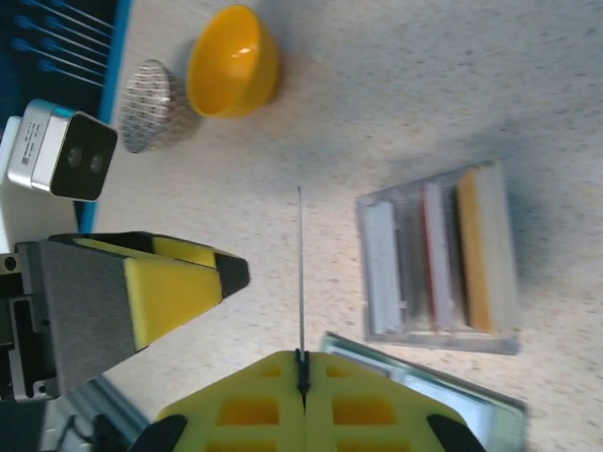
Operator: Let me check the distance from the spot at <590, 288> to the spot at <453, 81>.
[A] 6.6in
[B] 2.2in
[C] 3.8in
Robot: A
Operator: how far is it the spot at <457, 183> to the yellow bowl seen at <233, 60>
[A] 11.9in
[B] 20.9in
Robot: A
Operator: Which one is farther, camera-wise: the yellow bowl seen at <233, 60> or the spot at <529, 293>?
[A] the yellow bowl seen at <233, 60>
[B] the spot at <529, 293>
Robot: A
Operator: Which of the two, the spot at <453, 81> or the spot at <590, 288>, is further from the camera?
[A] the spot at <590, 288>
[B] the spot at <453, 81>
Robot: B
